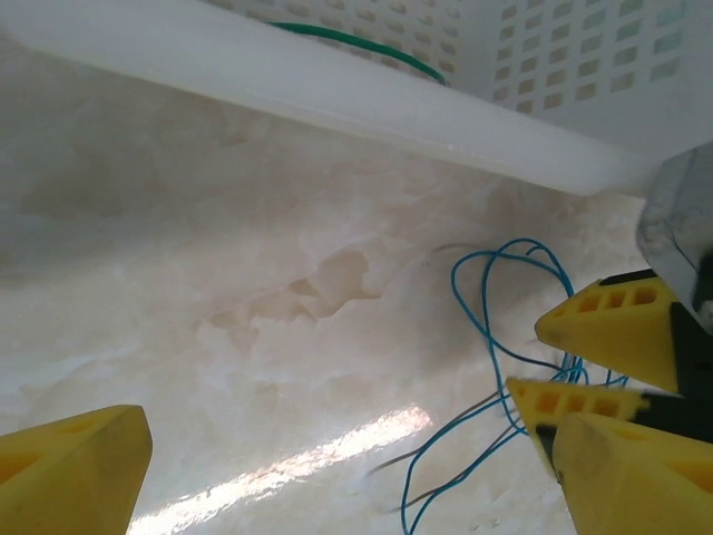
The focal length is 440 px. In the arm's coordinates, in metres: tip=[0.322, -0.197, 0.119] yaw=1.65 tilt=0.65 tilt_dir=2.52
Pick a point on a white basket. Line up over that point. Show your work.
White basket: pixel (615, 71)
Where the gripper would land: (245, 356)
Error right in the picture ~ 0.122 m
Error up in the picture ~ 0.115 m
Picture right, in the arm's axes = (cos(yaw), sin(yaw)) = (cos(1.65), sin(1.65)) = (-0.079, 0.997)
Picture up, in the arm's axes = (-sin(yaw), cos(yaw)) = (-0.997, -0.079)
Move = error right * picture right + error up * picture up = 0.122 * (-0.079, 0.997) + 0.115 * (-0.997, -0.079) = (-0.124, 0.113) m
Target = tip + move = (0.322, -0.197) + (-0.124, 0.113) = (0.198, -0.084) m
Distance to move = sqrt((-0.124)**2 + 0.113**2) = 0.168 m
Lined up to begin with (within 0.02 m)? 0.168 >= 0.02, so no
